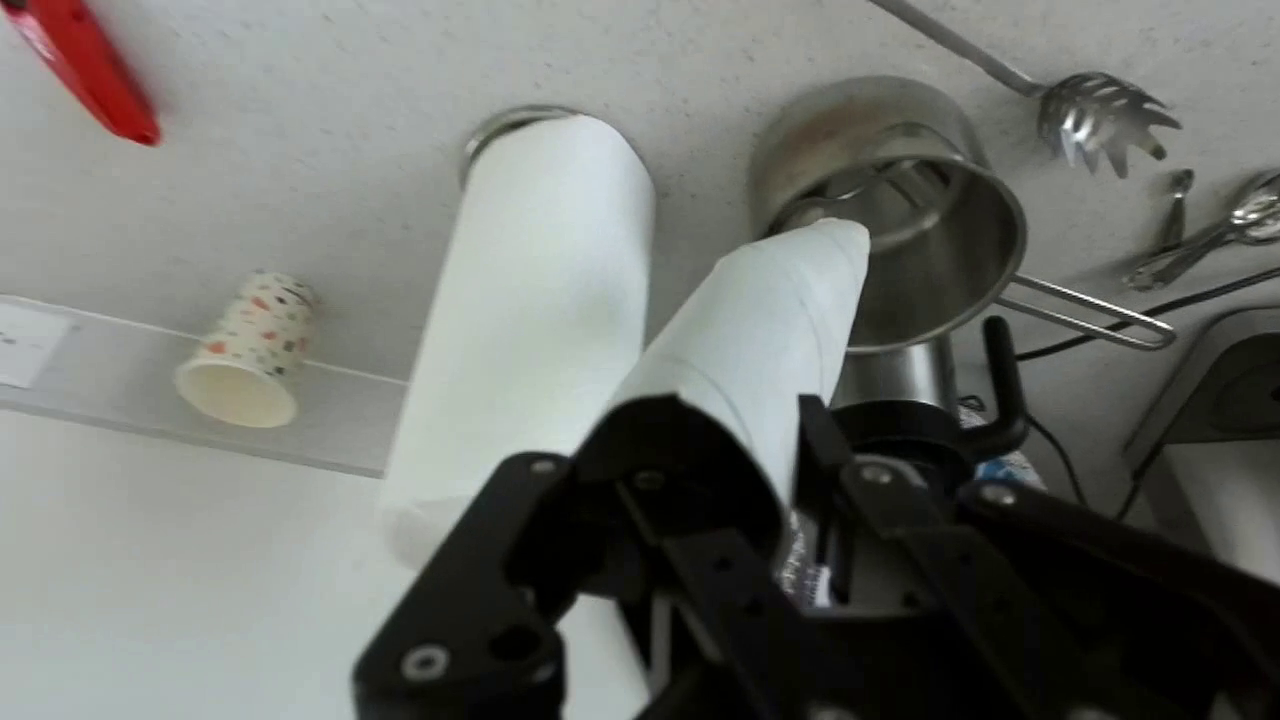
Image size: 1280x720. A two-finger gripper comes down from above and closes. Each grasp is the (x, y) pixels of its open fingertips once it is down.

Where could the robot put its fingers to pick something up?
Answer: [[1052, 167], [1134, 62]]

